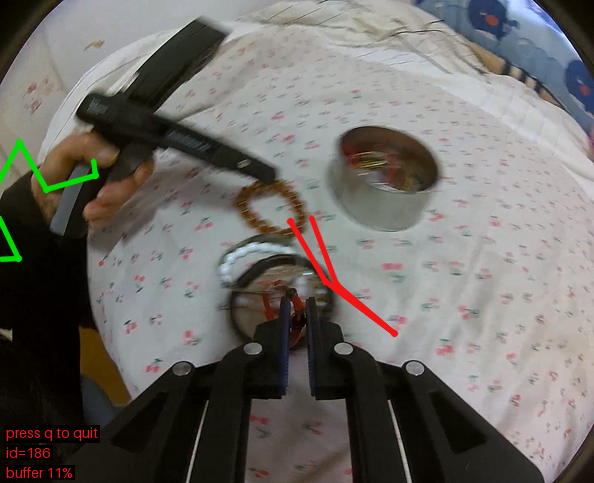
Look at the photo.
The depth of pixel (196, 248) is 18.6 cm.
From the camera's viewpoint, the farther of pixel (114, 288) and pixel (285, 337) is pixel (114, 288).
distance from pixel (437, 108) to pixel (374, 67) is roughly 22.2 cm
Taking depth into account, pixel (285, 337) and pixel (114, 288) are 20.4 cm apart.
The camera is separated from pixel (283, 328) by 9.4 cm.
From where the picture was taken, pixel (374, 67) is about 39.4 cm away.
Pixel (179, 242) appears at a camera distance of 18.9 cm.
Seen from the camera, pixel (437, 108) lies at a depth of 29.1 cm.
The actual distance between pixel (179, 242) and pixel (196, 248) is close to 2.1 cm.
